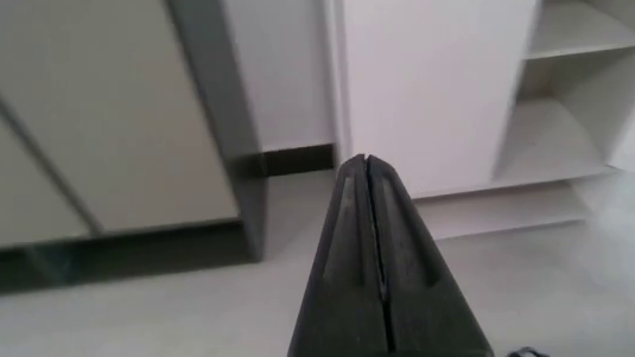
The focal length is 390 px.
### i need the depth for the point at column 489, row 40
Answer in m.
approx. 0.489 m

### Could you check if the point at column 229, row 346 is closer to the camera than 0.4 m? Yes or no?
no

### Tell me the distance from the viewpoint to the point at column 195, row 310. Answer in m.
approx. 0.718 m

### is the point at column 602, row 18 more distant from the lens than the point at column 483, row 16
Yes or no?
yes

